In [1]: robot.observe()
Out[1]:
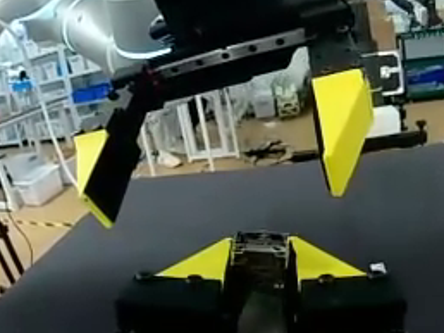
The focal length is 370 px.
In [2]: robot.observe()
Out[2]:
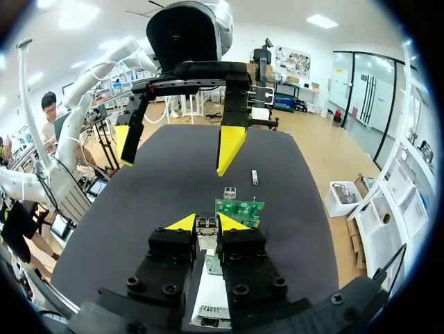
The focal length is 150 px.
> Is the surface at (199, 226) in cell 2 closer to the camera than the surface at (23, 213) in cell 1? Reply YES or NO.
YES
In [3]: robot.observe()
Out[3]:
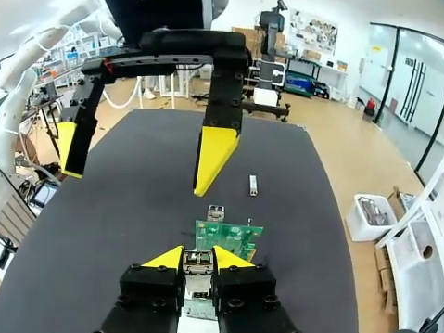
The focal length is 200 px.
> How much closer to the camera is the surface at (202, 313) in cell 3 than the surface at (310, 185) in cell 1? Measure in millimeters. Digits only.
396
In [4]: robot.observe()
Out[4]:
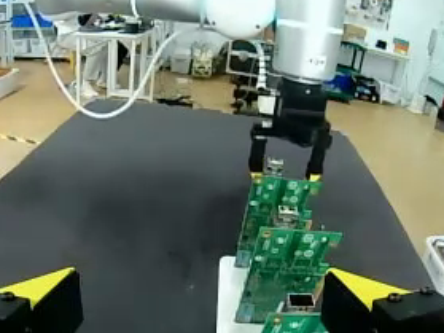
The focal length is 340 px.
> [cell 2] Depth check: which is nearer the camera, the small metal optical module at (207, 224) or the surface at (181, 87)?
small metal optical module at (207, 224)
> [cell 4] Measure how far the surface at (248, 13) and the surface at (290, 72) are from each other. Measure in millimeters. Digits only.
101
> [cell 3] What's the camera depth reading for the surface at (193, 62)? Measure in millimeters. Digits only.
131
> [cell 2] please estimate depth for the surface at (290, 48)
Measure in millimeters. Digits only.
2771
